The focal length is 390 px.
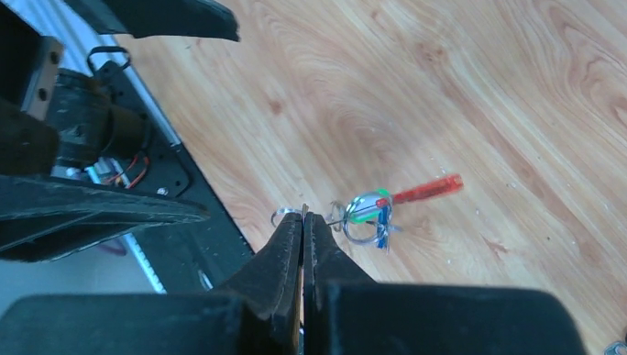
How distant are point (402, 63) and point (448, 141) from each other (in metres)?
0.091

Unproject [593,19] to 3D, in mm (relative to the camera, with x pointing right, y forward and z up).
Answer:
(250, 354, 141)

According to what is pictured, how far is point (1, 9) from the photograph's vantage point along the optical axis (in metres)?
0.158

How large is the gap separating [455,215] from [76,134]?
36.2 cm

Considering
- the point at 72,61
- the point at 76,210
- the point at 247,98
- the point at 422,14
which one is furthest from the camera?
the point at 72,61

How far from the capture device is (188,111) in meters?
0.463

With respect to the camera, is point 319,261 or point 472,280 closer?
point 319,261

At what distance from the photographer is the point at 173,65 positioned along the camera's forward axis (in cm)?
47.1

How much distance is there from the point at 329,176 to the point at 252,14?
0.679ft

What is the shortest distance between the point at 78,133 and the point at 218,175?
149 millimetres

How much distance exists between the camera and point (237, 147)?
444 millimetres

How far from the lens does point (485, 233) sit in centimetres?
37.2

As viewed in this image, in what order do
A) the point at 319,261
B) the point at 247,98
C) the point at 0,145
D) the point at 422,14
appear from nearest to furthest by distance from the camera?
1. the point at 319,261
2. the point at 0,145
3. the point at 422,14
4. the point at 247,98

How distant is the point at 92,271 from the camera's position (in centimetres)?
49.0

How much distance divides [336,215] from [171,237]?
7.82 inches

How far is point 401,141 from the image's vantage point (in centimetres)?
39.6

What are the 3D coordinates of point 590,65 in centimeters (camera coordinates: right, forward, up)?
(24.7, 35.4, 10.0)

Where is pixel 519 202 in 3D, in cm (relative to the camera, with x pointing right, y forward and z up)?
(18.9, 36.6, -2.3)

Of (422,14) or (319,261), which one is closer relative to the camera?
(319,261)

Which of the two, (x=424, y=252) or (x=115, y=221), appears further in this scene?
(x=424, y=252)

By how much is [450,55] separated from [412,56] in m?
0.036

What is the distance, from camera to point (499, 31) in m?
0.375

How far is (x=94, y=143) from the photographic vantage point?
0.368m
